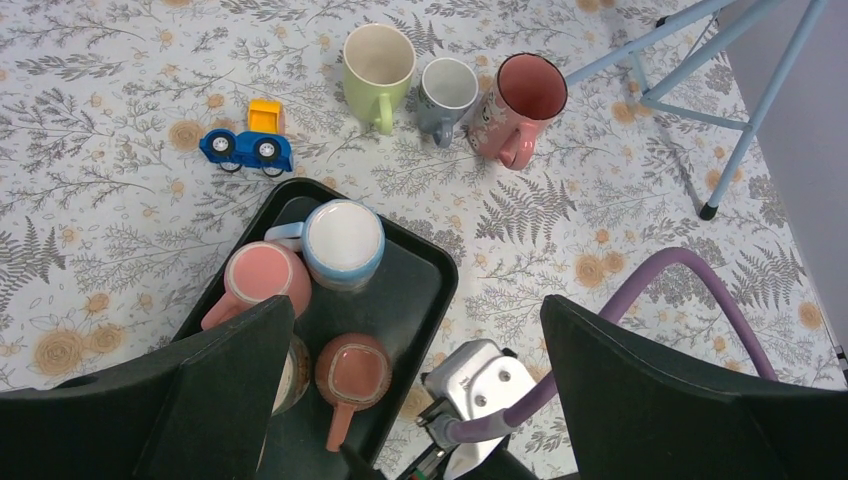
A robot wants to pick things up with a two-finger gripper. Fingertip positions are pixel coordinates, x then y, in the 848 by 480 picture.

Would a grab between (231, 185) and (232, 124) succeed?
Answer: Yes

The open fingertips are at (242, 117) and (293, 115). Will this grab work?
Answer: Yes

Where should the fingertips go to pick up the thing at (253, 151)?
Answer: [[233, 184], [236, 125]]

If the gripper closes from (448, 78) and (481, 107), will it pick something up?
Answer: No

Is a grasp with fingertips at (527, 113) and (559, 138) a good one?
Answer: Yes

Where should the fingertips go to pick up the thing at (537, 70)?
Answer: [[480, 92], [539, 141]]

